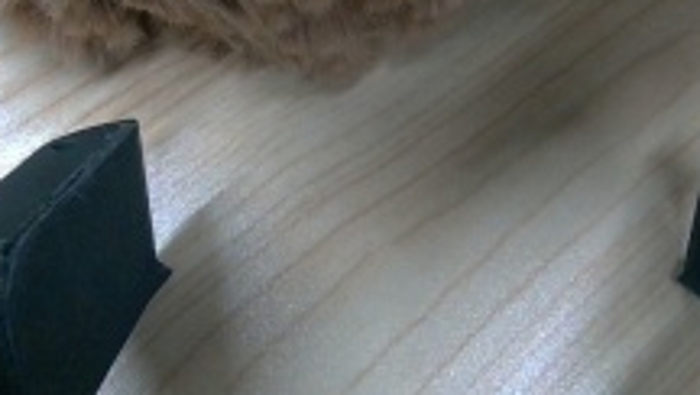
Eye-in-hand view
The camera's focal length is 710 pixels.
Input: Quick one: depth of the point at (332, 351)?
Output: 10.0 cm
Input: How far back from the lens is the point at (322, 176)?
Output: 11.1 cm
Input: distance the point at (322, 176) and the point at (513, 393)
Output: 4.3 cm
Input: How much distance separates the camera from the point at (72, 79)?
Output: 11.9 cm
